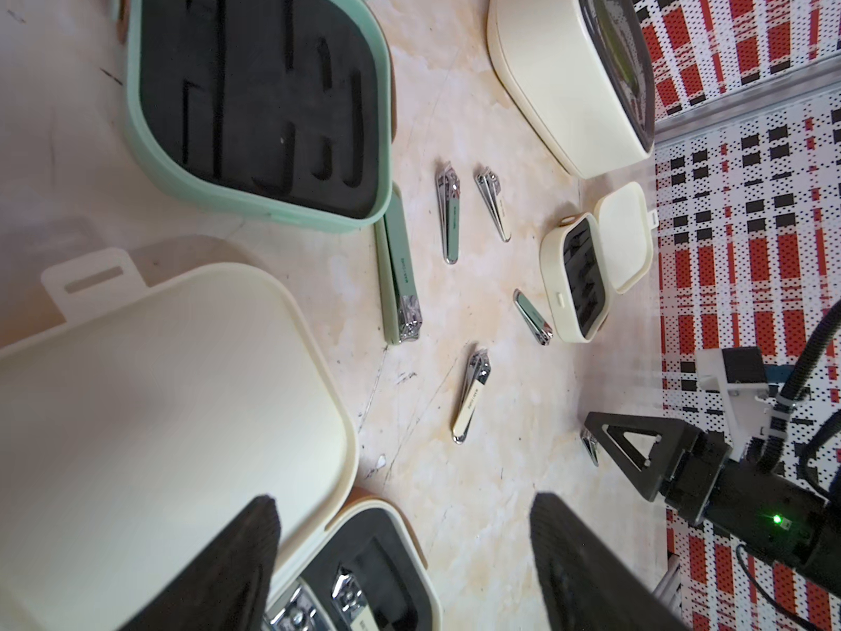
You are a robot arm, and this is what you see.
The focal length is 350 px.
How much more forward travel do the fingers need to be level with the empty black insert? Measure in cm. Answer: About 11 cm, forward only.
quick check: the empty black insert left or right of the tool tip Answer: Left, as far as I can tell.
In the wrist cam view, is the empty black insert up or down from where the gripper points, and by how much? Measure in cm. Answer: Roughly 10 cm up.
